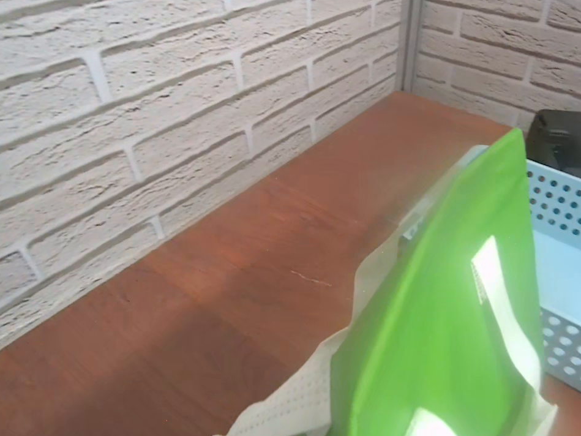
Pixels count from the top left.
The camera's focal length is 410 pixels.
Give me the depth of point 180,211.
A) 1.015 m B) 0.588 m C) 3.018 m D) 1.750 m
B) 0.588 m
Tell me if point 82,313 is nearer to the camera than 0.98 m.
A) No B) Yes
B) Yes
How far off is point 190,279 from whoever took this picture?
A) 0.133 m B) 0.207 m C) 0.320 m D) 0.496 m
D) 0.496 m
